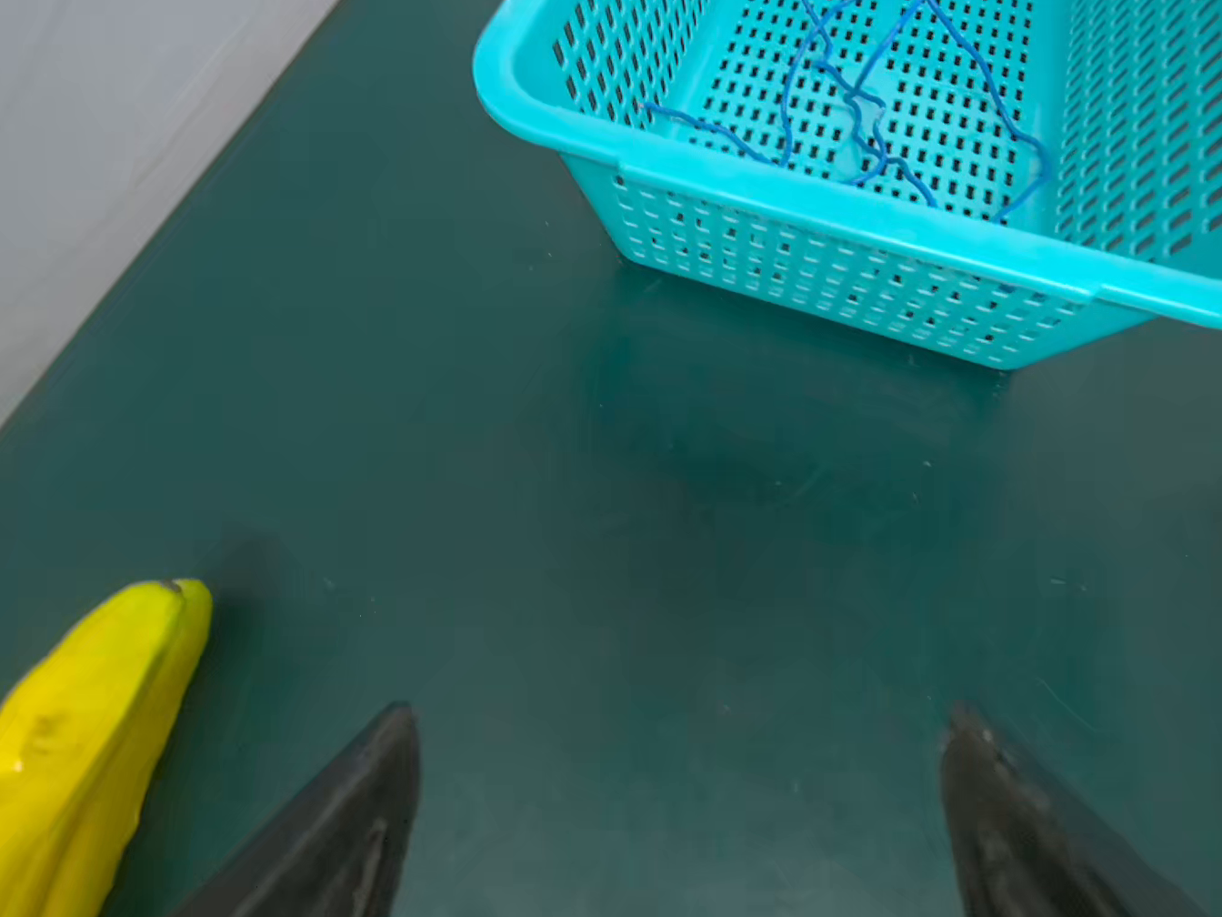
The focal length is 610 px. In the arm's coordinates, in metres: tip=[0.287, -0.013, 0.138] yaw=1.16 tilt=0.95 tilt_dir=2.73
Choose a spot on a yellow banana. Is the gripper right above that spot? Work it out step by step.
Yellow banana: pixel (31, 778)
Going straight down, the gripper lands at: (668, 746)
Gap right in the picture ≈ -0.167 m
Gap up in the picture ≈ -0.006 m
Picture right, in the arm's axes = (cos(yaw), sin(yaw)) = (cos(1.16), sin(1.16)) = (0.399, 0.917)
Picture up, in the arm's axes = (-sin(yaw), cos(yaw)) = (-0.917, 0.399)
Move = gap right × picture right + gap up × picture up = -0.167 × (0.399, 0.917) + (-0.006) × (-0.917, 0.399) = (-0.061, -0.156) m
New position = tip + move = (0.287, -0.013) + (-0.061, -0.156) = (0.226, -0.169) m
Length of the move = √((-0.061)² + (-0.156)²) = 0.168 m
Lined up (within 0.02 m)? 0.168 ≥ 0.02, so no
